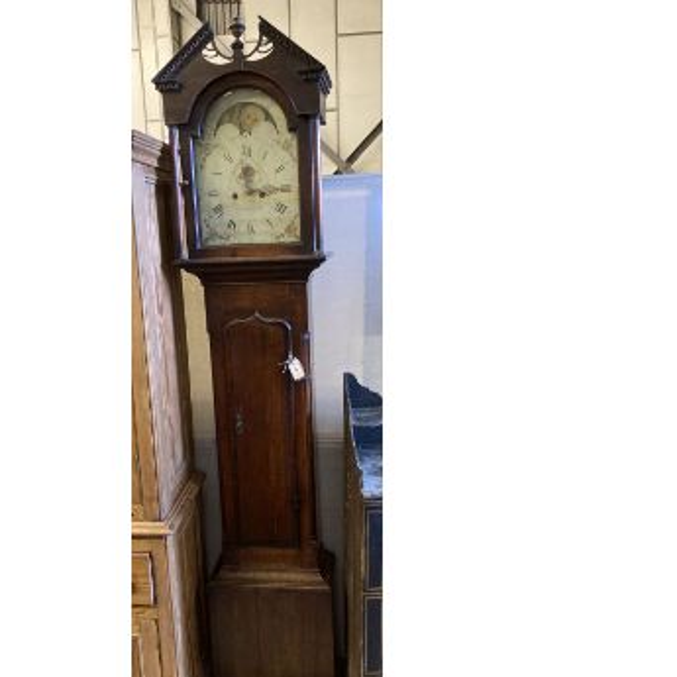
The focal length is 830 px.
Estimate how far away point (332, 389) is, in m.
3.10
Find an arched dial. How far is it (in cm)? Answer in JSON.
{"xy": [248, 173], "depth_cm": 252.7}
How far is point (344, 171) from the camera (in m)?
2.94
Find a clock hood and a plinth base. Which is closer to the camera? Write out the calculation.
Clock hood: at (228, 69), depth ≈ 241.0 cm
Plinth base: at (275, 638), depth ≈ 288.0 cm
Comparison: 241.0 < 288.0
Answer: clock hood
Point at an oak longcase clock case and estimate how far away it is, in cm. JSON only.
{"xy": [260, 348], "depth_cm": 268.4}
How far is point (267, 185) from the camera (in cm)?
252.7
